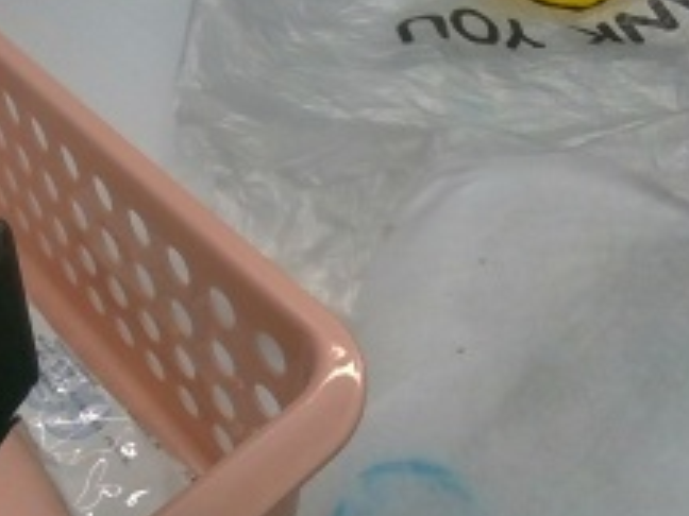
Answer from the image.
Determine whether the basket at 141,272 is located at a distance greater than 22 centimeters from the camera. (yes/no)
no

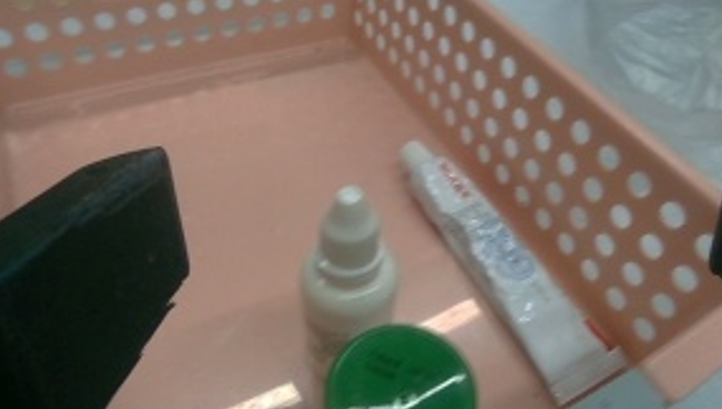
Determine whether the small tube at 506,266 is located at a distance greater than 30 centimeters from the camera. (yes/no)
no

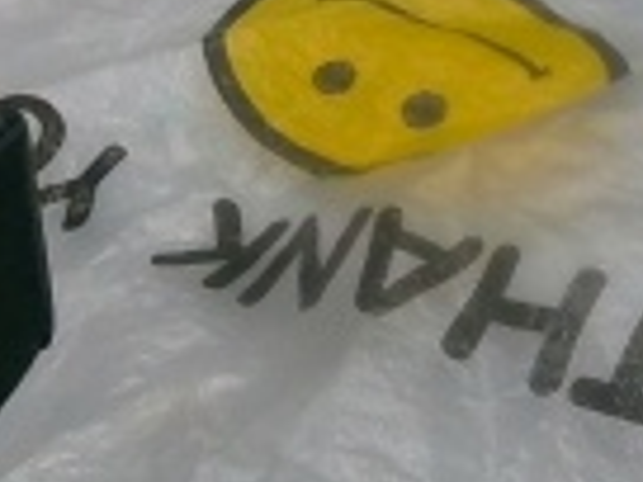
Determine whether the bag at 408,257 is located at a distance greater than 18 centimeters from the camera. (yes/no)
yes

